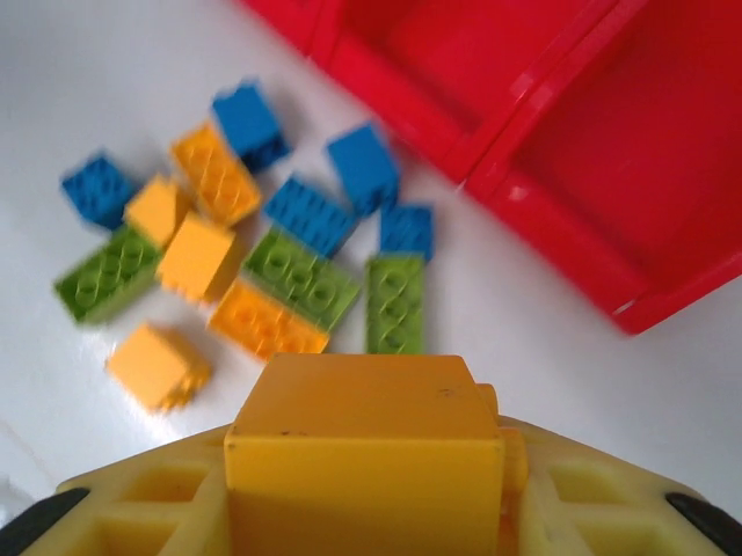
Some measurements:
Query: What is the length of the green brick @ (117, 272) at its widest or tallest, whichever is longer? In centimeters, please. Format: JSON
Result: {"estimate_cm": 6.0}
Query: I'm curious how wide the green lego @ (310, 284) is. In centimeters, please. Format: JSON
Result: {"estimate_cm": 3.3}
Query: What's the depth of the orange lego @ (248, 317) in this frame? In centimeters, please. Format: JSON
Result: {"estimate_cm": 25.7}
Query: Along whichever side is longest, how long is the green lego @ (310, 284)? In centimeters, please. Format: JSON
Result: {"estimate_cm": 6.5}
Query: distance camera the orange-yellow lego @ (158, 365)
In centimeters, please. Format: JSON
Result: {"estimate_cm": 24.3}
Query: How wide does the hand have to open to take the green brick @ (117, 272)? In centimeters, please. Format: JSON
Result: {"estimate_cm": 3.5}
Query: is the orange-yellow lego @ (158, 365) thinner than 10 cm across
Format: JSON
Result: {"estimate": true}
